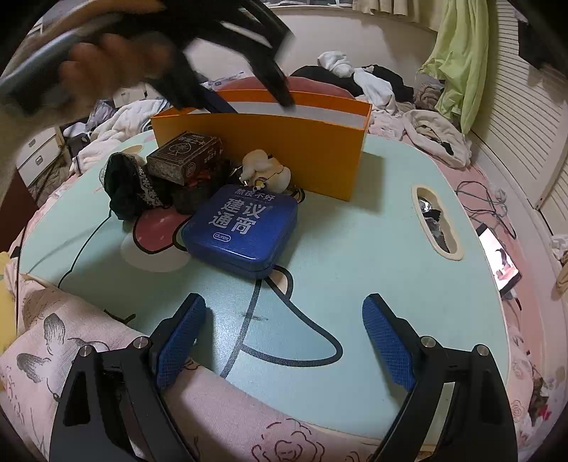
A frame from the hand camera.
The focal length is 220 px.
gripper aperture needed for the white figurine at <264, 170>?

3.9 cm

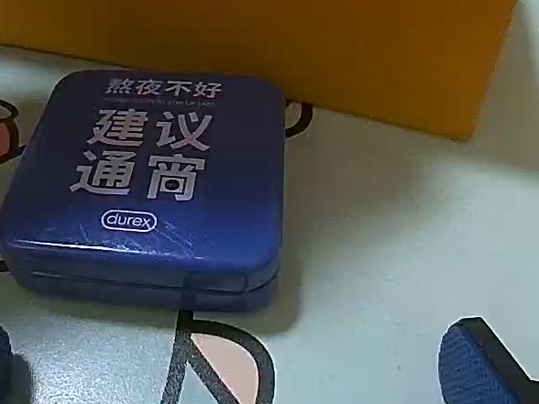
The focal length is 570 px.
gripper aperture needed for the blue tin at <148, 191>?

6.4 cm

